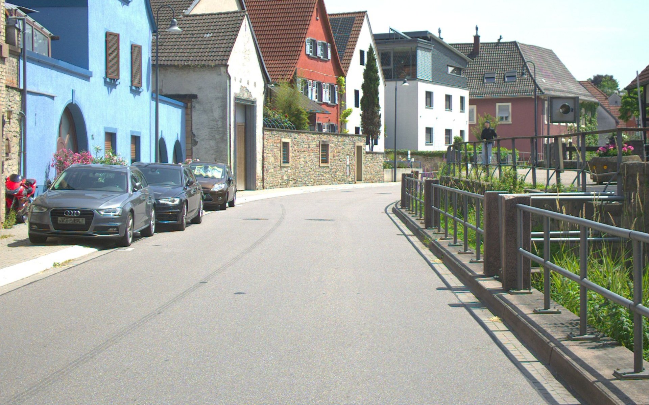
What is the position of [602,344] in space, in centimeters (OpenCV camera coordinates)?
(232, 120, 958)

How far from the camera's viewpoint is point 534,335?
10.8m

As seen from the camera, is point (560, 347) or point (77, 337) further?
point (77, 337)

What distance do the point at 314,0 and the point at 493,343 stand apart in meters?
60.0

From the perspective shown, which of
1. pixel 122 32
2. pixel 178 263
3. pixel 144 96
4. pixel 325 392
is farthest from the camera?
pixel 144 96

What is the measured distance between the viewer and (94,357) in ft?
31.3

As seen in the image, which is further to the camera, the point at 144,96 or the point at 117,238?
the point at 144,96

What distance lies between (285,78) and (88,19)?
106 ft

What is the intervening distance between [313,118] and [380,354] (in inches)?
2034

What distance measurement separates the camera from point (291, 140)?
5795cm

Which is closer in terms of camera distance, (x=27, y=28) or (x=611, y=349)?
(x=611, y=349)

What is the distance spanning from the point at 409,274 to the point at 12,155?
1084 centimetres

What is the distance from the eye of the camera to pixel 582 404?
8.14m

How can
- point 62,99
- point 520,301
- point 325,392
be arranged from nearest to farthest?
1. point 325,392
2. point 520,301
3. point 62,99

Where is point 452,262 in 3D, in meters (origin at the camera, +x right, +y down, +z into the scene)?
(2.14, 1.05, 19.00)

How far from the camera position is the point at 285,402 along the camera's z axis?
7960mm

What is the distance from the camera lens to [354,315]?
1245 centimetres

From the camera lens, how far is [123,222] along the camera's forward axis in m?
20.3

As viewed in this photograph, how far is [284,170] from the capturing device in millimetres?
56954

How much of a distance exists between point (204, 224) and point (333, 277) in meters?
12.3

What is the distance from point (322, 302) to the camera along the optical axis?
1364cm

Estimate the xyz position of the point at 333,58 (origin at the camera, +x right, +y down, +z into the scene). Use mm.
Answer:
(707, -8475, 70741)

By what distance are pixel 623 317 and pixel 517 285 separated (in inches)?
151
